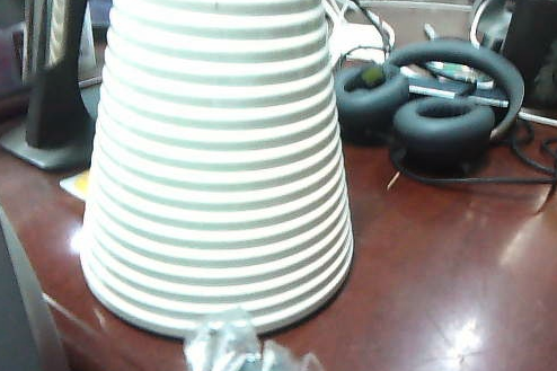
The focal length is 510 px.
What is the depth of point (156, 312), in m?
0.27
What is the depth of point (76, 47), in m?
0.40
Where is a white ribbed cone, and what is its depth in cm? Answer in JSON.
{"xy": [221, 112], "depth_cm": 23.5}
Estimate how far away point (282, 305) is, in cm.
27.4
